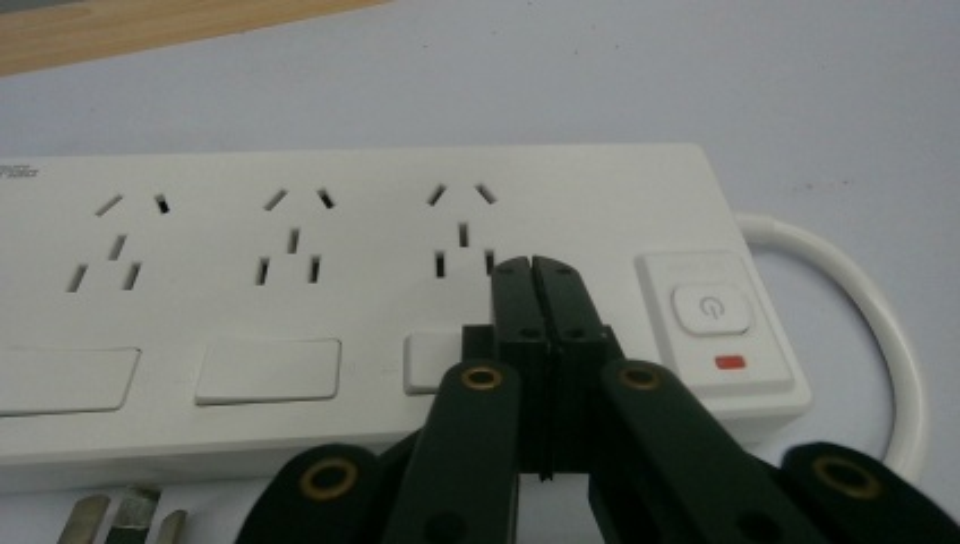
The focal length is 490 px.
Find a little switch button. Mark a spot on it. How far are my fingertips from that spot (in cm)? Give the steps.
Where the fingertips would meet: at (522, 305), depth ~ 11.4 cm
Little switch button: at (712, 307), depth ~ 11.8 cm
Forward = object depth - fingertip depth = 11.8 - 11.4 = 0.4 cm
Right of the fingertips ~ 4.6 cm
Down from the fingertips ~ 0.1 cm
Total distance = sqrt(forward**2 + right**2 + down**2) = sqrt(0.4**2 + 4.6**2 + 0.1**2) = 4.6 cm
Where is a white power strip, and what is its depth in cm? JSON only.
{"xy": [245, 291], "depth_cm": 11.8}
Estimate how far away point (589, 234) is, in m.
0.131
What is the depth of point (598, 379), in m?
0.074
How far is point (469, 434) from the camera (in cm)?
6.1
